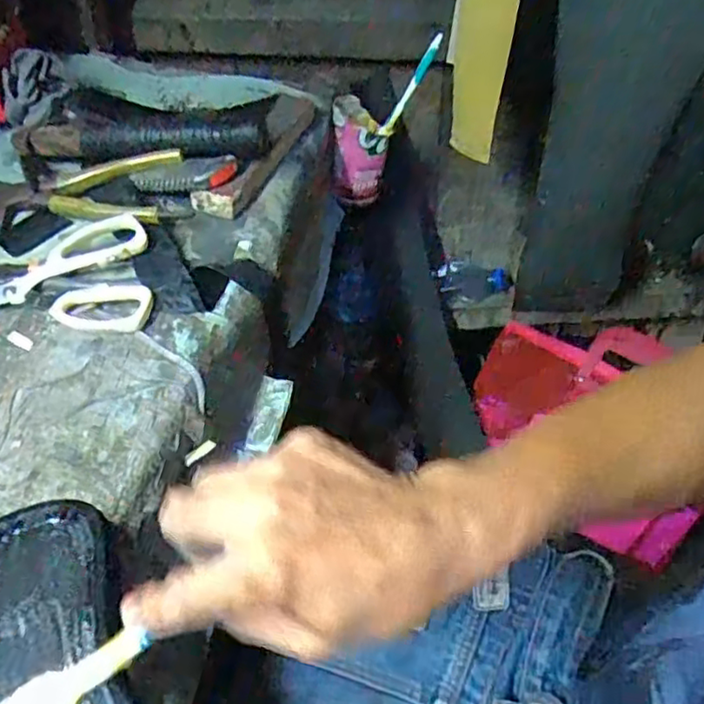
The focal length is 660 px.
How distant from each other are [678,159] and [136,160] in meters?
0.513

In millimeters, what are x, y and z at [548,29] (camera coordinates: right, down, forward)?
(199, -328, 677)

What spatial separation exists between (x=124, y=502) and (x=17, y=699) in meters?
0.131

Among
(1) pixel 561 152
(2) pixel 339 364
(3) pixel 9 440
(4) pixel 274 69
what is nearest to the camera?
(3) pixel 9 440

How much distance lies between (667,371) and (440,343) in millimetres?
676

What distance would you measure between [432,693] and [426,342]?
2.053 ft

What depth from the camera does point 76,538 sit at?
0.353 m

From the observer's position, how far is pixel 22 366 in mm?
466

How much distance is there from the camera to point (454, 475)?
0.312 m

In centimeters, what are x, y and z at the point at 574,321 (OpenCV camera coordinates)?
(32.9, -4.6, 100.3)

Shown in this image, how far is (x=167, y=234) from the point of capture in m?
0.548

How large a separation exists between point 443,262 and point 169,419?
64.3cm

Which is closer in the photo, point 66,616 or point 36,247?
point 66,616

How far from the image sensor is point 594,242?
31.89 inches

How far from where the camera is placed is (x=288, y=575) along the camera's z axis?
0.258 metres

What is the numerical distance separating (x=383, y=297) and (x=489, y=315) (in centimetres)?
16.3

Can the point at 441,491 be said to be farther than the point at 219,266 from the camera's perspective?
No

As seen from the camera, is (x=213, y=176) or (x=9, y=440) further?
(x=213, y=176)

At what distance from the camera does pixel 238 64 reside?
82.5cm

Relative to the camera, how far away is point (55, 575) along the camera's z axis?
339 mm

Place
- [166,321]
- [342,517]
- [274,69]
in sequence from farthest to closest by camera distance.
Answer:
[274,69], [166,321], [342,517]

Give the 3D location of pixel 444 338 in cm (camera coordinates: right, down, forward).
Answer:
(14.3, -2.1, 104.3)

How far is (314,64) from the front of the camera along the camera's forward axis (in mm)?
804
